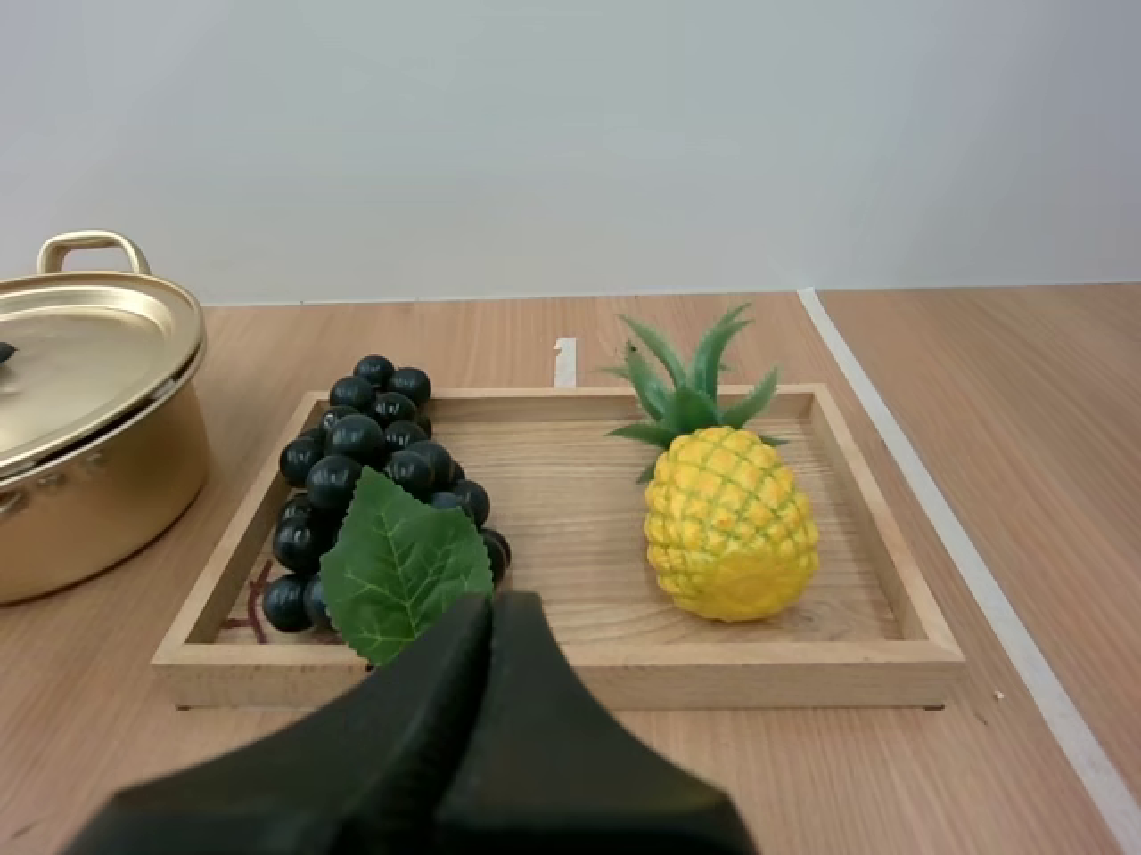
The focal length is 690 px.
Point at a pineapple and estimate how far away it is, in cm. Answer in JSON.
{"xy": [731, 529], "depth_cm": 21.5}
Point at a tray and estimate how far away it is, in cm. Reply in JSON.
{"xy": [865, 640], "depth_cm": 24.0}
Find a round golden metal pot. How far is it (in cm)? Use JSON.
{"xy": [104, 490], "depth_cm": 26.5}
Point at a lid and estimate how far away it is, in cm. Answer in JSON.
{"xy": [104, 337], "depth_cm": 30.3}
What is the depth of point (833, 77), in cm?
39.7
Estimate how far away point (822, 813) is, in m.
0.203
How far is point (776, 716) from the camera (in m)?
0.228
